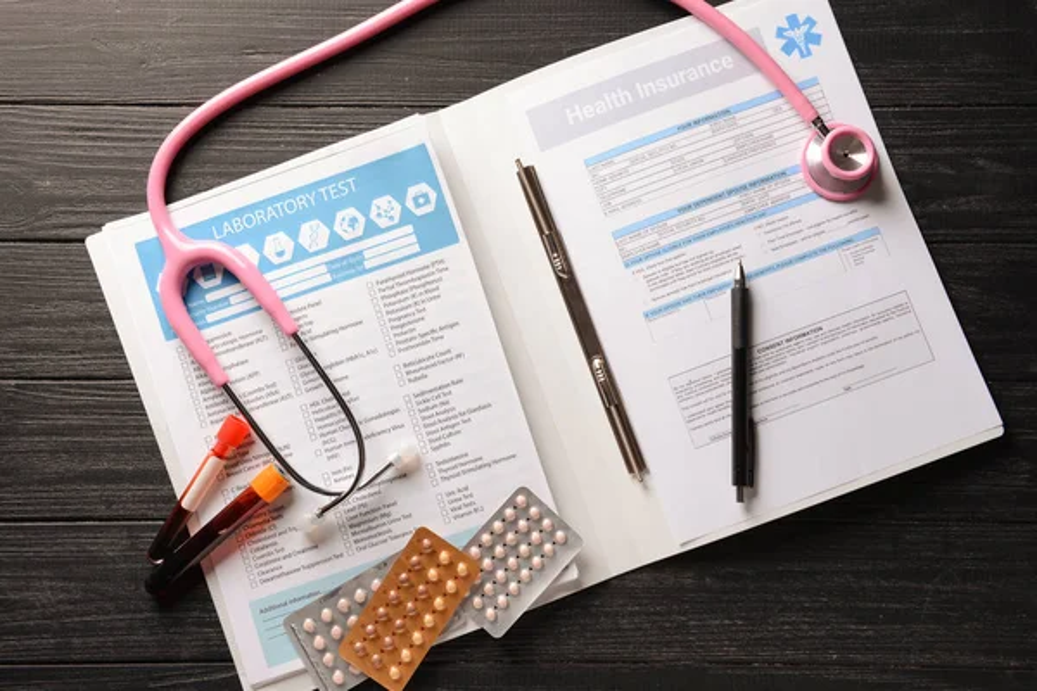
(1) Is the blister pack of pill at (x=517, y=560) less than 70 centimetres from the camera?
a) Yes
b) No
Solution: b)
(2) Tell me the distance from the viewpoint to the stethoscope chest piece.
a) 132.3 centimetres
b) 92.5 centimetres
Solution: b)
(3) distance from camera to the blister pack of capsule at (x=408, y=610)?
a) 158.9 centimetres
b) 92.0 centimetres
Solution: b)
(4) Estimate depth: the blood sample tube at (x=218, y=529).
a) 91.7 centimetres
b) 194.9 centimetres
Solution: a)
(5) From this vantage point, how far off is the point at (x=234, y=230)?
a) 93.9 centimetres
b) 44.5 centimetres
c) 21.1 centimetres
d) 198.1 centimetres
Solution: a)
